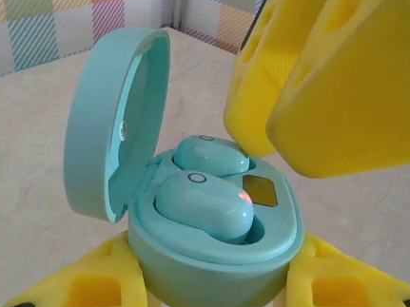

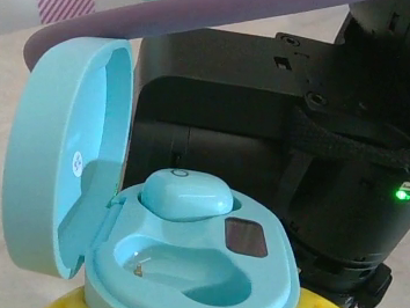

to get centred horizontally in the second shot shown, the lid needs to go right.
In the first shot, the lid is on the left.
